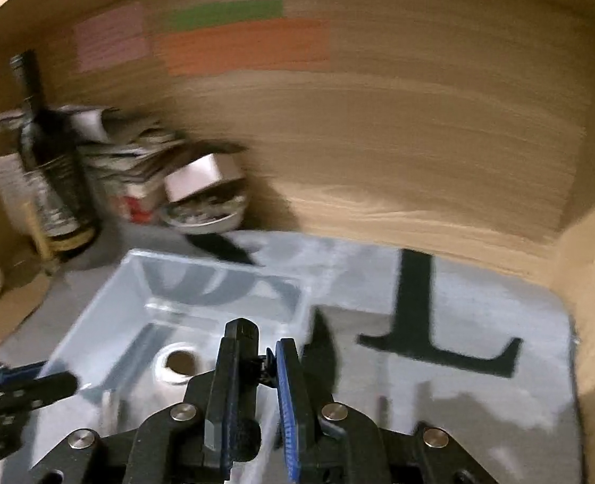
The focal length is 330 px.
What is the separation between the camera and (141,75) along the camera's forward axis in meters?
0.382

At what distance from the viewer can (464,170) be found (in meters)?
0.347

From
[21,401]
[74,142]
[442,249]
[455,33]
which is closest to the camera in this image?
[21,401]

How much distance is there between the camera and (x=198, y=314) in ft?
0.962

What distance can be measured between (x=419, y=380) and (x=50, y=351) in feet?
1.161

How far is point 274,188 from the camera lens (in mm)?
435

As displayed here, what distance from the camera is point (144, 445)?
0.056 m

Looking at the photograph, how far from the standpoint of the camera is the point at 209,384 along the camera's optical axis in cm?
8.8

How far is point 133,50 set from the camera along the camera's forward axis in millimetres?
360

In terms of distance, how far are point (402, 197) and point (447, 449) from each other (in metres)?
0.360

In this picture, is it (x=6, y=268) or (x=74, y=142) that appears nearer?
(x=74, y=142)

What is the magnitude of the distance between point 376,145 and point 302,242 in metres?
0.146

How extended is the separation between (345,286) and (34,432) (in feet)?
1.105

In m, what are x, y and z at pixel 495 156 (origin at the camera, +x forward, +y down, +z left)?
(0.325, -0.102, -0.233)

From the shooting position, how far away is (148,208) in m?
0.379

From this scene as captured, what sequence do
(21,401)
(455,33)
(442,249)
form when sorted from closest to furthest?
(21,401) < (455,33) < (442,249)

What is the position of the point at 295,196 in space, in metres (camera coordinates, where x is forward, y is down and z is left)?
(0.432, -0.060, 0.002)

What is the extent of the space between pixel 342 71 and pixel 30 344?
454mm

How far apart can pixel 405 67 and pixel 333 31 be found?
86 millimetres

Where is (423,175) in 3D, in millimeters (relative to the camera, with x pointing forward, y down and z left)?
(368, -80, -152)

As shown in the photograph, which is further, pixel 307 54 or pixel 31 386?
pixel 307 54

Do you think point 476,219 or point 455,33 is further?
point 476,219

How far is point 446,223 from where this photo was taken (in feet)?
1.278
